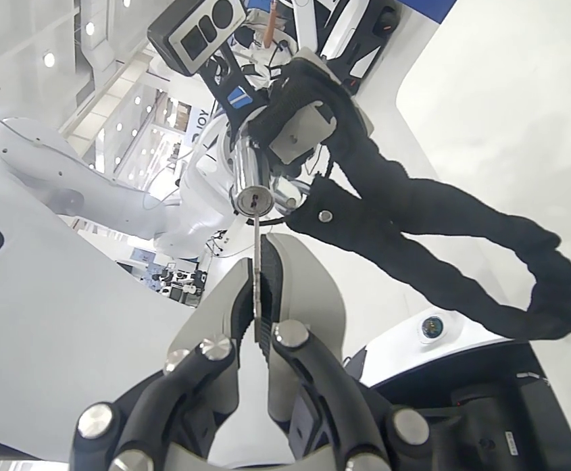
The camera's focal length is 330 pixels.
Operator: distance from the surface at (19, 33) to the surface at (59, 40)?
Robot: approx 715 millimeters
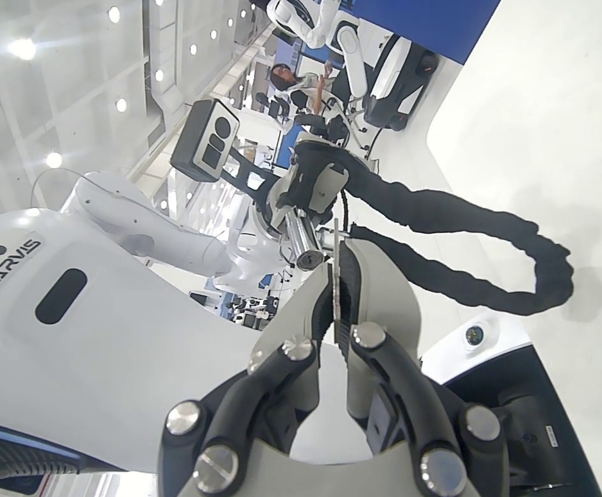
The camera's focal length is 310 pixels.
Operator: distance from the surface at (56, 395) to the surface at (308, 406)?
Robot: approx 331 millimeters
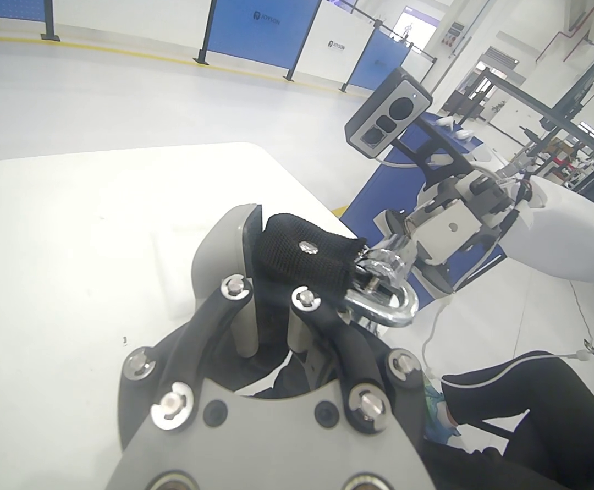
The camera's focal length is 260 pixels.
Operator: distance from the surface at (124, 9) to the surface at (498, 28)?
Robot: approx 5116 millimeters
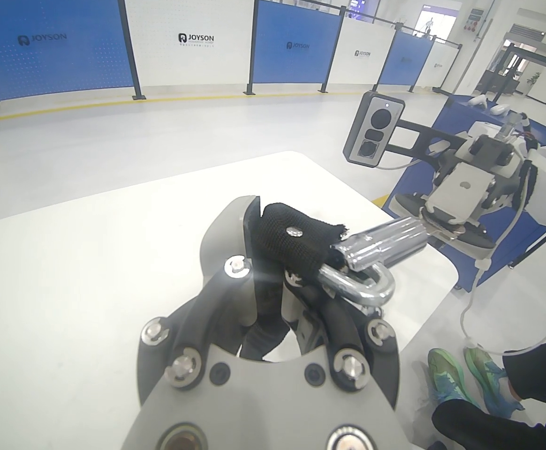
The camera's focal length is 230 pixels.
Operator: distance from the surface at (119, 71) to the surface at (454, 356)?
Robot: approx 3713 millimeters
